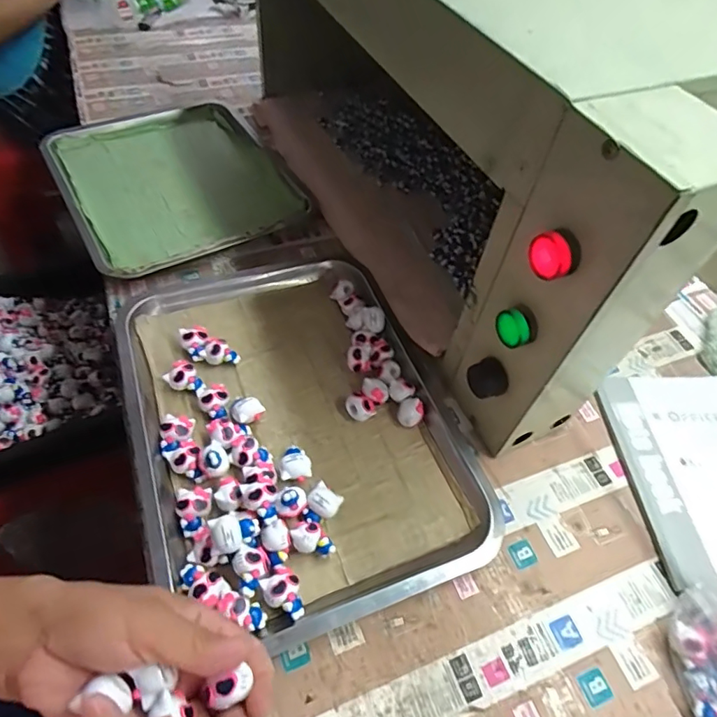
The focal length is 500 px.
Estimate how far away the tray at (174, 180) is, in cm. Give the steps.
Edges: (70, 215), (268, 148)
Real size ≈ 27.5 cm
Size in pixels = √((268 - 70)² + (215 - 148)²) = 209 px
Distance = focal length · real size / size in pixels = 500 · 27.5 / 209 = 65.8 cm
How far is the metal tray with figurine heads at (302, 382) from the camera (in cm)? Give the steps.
Edges: (176, 283), (322, 635)
Real size ≈ 34.1 cm
Size in pixels = √((322 - 176)² + (635 - 283)²) = 381 px
Distance = focal length · real size / size in pixels = 500 · 34.1 / 381 = 44.8 cm
